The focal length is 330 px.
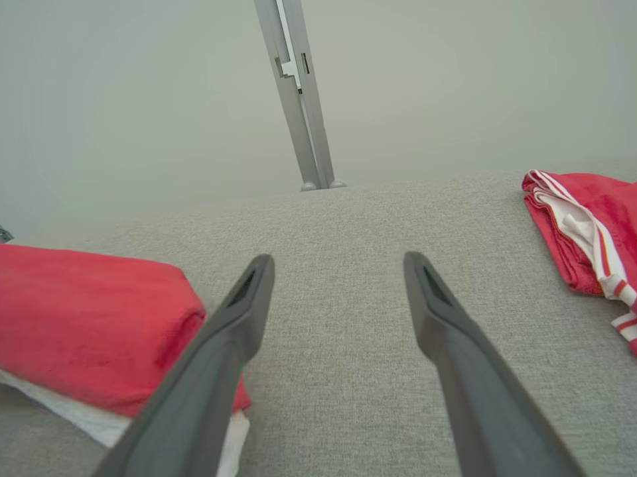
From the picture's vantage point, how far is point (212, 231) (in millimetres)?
392

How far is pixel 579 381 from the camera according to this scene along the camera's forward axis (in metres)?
0.175

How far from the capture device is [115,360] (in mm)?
170

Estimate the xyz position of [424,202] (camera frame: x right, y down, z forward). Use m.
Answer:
(0.116, -0.040, 0.356)

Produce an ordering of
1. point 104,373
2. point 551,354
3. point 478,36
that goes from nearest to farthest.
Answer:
point 104,373, point 551,354, point 478,36

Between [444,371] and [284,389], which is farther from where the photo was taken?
[284,389]

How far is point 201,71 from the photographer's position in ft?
2.137

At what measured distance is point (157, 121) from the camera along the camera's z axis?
72.9 centimetres

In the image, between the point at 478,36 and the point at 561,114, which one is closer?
the point at 478,36

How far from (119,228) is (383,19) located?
536 mm

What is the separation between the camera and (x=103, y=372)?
16.8cm

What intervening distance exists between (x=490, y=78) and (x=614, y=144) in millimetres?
286

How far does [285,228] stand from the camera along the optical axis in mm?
365

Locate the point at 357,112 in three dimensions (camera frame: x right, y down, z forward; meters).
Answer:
(0.078, -0.249, 0.644)

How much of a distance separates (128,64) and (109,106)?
4.57 inches

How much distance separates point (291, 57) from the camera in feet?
1.992

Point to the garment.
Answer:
(49, 305)

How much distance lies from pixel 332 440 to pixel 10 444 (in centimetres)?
22.8
